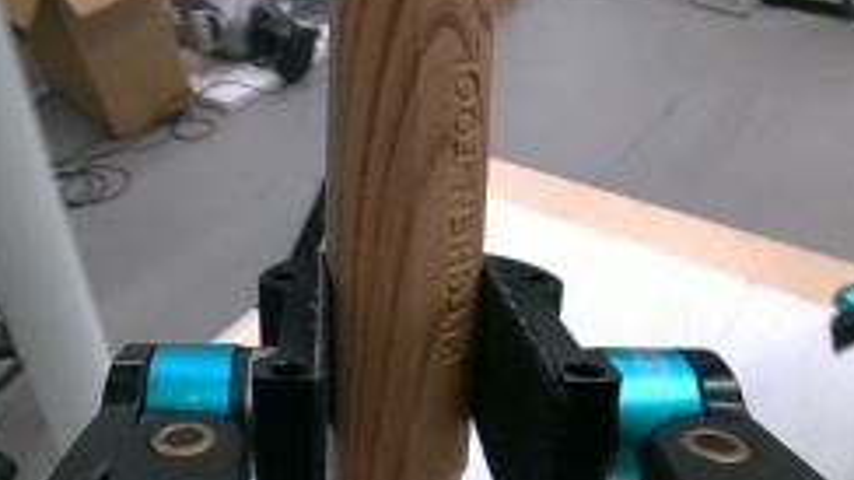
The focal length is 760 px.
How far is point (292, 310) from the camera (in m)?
0.092
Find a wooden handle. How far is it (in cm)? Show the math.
Location: (404, 215)
Edge pixels: (328, 221), (485, 226)
Apparent size = sqrt((485 - 328)^2 + (226 - 221)^2) = 157 px
Actual size: about 2.0 cm
Distance = focal length * actual size / apparent size = 760 * 2.0 / 157 = 9.7 cm
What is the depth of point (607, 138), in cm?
220.4
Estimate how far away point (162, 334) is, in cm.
159.4
